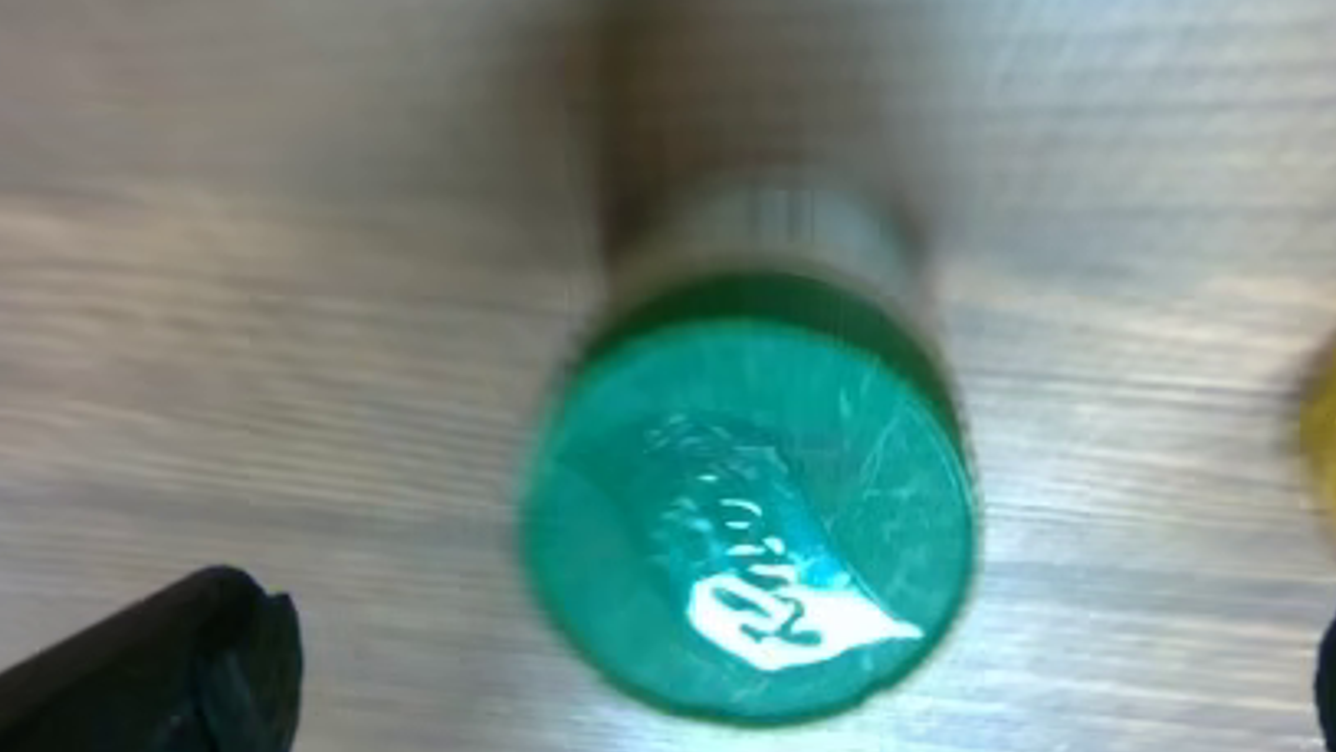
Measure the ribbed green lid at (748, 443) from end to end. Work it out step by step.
Physical size ≈ 7.1 cm
Edges: (748, 274), (748, 720)
Apparent size = 720 − 274 = 446 px
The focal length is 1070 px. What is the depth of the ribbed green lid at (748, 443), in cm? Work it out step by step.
Depth = focal length × physical size / apparent size = 1070 × 7.1 / 446 = 17.0 cm
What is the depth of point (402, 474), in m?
0.258
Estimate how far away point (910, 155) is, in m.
0.231
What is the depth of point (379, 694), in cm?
27.7
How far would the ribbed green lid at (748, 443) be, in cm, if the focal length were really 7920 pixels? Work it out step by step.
Depth = focal length × physical size / apparent size = 7920 × 7.1 / 446 = 126.1 cm
